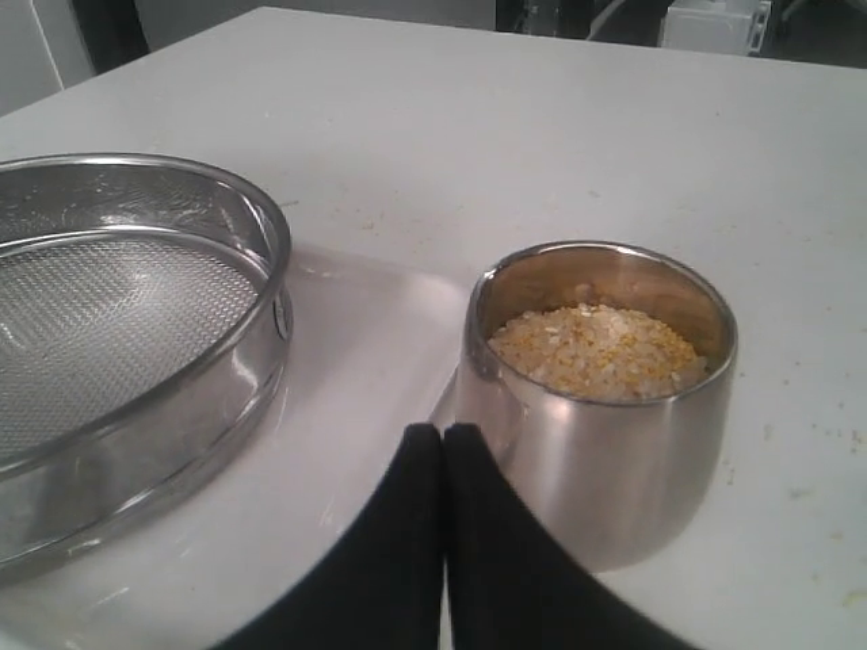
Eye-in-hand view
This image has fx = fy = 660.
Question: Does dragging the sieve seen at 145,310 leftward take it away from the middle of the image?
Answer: Yes

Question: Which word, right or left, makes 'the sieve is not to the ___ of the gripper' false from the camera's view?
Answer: Left

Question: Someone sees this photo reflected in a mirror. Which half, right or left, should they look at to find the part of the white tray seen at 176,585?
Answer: Right

